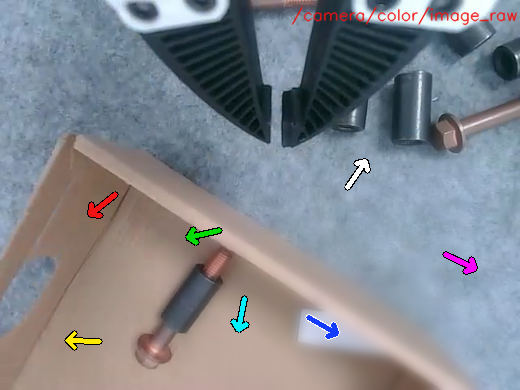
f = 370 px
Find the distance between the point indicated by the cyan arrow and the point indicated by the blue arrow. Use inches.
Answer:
2.1 inches.
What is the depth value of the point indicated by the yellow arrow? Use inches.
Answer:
8.8 inches.
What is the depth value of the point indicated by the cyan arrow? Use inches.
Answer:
8.1 inches.
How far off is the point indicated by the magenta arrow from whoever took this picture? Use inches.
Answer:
7.5 inches.
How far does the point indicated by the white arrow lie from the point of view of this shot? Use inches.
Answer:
7.8 inches.
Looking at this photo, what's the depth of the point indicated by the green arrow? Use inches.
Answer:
8.3 inches.
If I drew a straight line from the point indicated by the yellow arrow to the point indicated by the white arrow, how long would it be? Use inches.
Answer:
8.1 inches.
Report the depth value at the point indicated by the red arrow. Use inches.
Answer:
7.8 inches.
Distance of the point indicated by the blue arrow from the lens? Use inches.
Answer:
7.6 inches.
